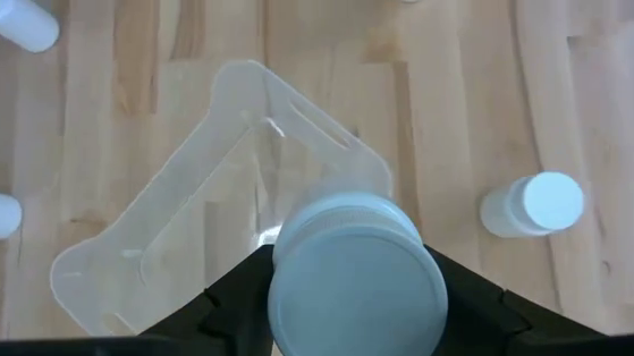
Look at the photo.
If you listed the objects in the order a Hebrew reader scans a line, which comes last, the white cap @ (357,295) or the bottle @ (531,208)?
the white cap
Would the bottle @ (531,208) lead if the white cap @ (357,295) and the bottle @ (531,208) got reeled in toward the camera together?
no
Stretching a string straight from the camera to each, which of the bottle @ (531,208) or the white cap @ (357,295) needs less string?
the white cap
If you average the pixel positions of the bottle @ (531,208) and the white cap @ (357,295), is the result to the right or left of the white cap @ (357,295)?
right
